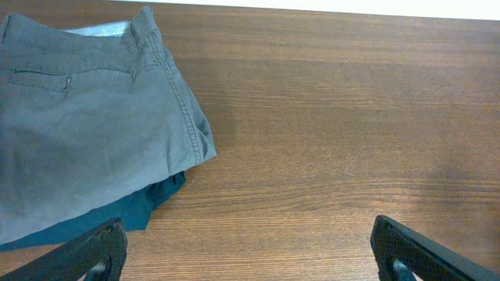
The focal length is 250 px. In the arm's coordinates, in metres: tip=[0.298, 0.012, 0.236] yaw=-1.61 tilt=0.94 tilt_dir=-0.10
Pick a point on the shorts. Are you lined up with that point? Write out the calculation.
Shorts: at (87, 126)
Going straight down, the gripper lands at: (233, 260)
Gap right in the image ≈ -0.168 m
Gap up in the image ≈ 0.129 m
Image right, in the arm's axes = (cos(yaw), sin(yaw)) = (cos(-1.61), sin(-1.61)) = (-0.039, -0.999)
Image up, in the arm's axes = (-sin(yaw), cos(yaw)) = (0.999, -0.039)
Move = gap right × image right + gap up × image up = -0.168 × (-0.039, -0.999) + 0.129 × (0.999, -0.039) = (0.135, 0.163) m
Target = tip + move = (0.298, 0.012) + (0.135, 0.163) = (0.433, 0.175) m
Length of the move = √(0.135² + 0.163²) = 0.212 m
Lined up (within 0.02 m)? 0.212 ≥ 0.02, so no
